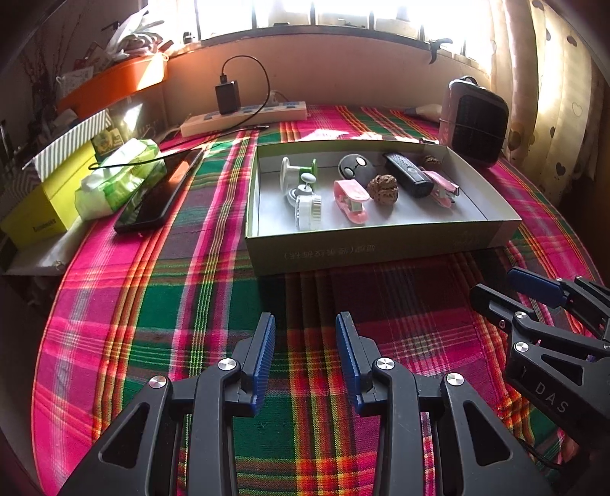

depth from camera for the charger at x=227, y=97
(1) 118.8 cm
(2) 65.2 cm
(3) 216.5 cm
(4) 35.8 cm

4

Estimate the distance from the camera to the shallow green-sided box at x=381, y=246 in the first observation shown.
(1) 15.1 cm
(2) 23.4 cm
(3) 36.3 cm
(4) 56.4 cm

1

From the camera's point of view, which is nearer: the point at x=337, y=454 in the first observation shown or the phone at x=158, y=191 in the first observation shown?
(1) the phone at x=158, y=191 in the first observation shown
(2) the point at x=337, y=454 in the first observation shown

2

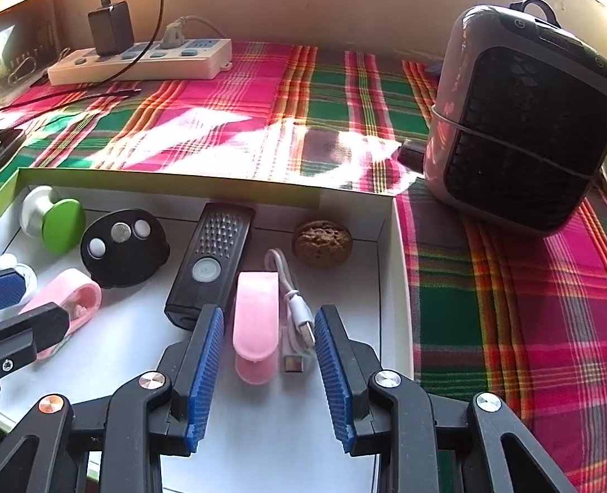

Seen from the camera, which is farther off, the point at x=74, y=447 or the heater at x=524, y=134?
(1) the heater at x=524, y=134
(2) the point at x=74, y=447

1

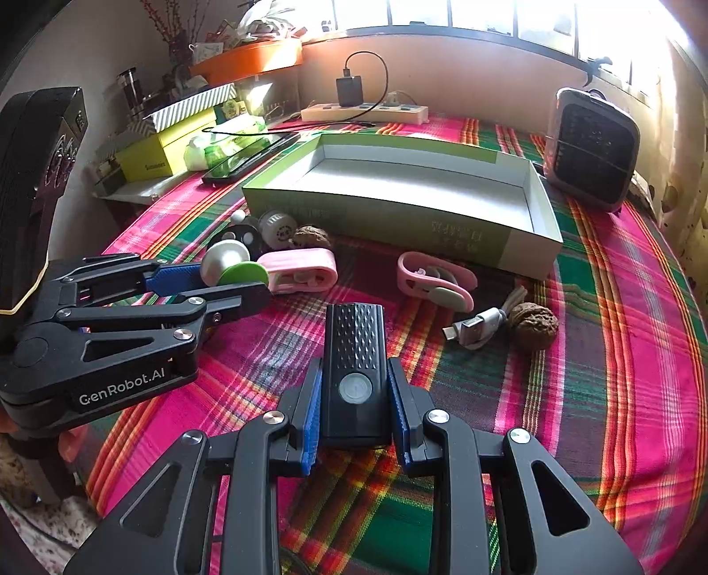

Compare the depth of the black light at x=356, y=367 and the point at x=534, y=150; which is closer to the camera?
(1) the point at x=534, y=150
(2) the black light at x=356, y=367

2

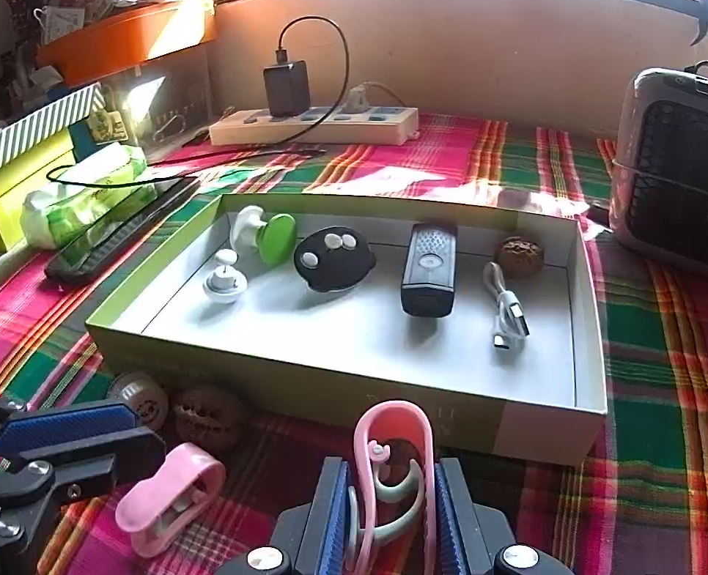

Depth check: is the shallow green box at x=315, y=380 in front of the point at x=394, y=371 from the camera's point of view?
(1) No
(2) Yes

2

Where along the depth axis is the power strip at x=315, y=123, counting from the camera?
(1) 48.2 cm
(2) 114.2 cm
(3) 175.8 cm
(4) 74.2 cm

1

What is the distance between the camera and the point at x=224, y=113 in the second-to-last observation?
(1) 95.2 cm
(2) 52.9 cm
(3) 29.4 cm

2

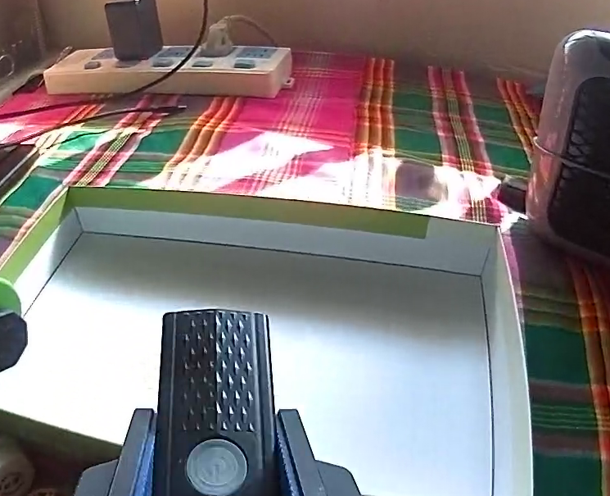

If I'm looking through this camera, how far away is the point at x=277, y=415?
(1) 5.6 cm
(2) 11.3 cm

2

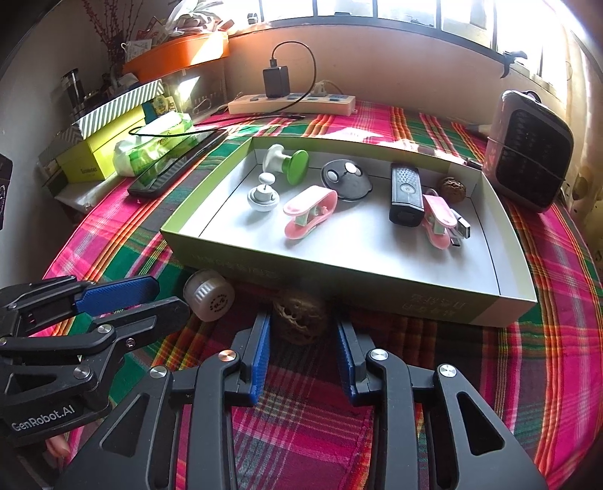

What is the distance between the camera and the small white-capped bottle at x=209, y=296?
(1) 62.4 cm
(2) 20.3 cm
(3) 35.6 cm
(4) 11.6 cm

4

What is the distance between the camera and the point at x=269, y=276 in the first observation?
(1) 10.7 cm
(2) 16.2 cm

2

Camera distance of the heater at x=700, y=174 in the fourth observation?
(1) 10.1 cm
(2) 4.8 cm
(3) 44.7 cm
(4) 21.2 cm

4

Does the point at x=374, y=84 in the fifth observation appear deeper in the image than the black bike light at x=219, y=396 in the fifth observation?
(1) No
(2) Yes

2

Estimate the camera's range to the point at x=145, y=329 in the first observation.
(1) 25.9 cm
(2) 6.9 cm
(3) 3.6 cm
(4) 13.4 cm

4

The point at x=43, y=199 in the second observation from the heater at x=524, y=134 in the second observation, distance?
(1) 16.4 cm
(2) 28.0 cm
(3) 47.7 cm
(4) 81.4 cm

2

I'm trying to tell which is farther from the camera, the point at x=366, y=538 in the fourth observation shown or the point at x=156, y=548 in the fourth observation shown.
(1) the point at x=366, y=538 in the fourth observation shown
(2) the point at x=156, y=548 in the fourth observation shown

2

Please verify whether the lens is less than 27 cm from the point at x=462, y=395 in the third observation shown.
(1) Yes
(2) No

1

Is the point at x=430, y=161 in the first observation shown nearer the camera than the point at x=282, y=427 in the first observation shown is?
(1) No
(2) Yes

1

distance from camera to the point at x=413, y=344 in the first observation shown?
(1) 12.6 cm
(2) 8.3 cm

1

